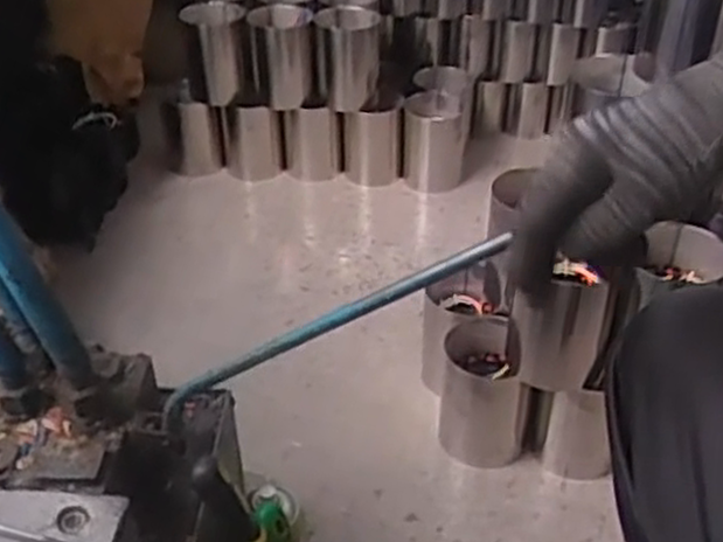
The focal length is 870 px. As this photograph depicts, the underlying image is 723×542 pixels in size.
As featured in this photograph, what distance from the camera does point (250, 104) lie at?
1686 millimetres

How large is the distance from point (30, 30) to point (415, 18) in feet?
2.402

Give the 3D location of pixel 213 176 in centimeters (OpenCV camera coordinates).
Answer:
(-29.6, -18.8, 174.5)

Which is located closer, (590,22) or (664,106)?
(664,106)

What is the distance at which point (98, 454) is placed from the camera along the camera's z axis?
27.28 inches

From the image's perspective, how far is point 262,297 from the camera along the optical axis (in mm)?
1428

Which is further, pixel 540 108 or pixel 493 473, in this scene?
pixel 540 108

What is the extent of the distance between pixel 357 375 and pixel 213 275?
1.244 ft

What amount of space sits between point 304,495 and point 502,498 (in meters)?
0.250

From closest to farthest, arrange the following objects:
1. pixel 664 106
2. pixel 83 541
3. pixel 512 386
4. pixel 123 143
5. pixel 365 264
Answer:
pixel 664 106 < pixel 83 541 < pixel 512 386 < pixel 365 264 < pixel 123 143

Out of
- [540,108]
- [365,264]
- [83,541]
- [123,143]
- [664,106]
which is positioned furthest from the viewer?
[540,108]

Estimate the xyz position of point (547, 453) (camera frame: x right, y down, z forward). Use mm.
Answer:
(242, 239, 1134)

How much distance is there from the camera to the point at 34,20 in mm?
1523

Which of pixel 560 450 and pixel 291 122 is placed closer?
pixel 560 450

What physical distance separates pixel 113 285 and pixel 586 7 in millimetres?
1039

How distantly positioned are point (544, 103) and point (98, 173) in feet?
3.139

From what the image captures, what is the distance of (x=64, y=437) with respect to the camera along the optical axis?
2.325 ft

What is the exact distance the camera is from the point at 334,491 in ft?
3.594

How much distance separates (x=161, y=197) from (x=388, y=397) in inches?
27.08

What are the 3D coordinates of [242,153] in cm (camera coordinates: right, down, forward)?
(-24.0, -23.6, 175.6)

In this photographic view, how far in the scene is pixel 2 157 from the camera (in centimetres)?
145.7

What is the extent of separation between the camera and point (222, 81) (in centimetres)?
169.8

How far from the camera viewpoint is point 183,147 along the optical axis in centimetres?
174.8
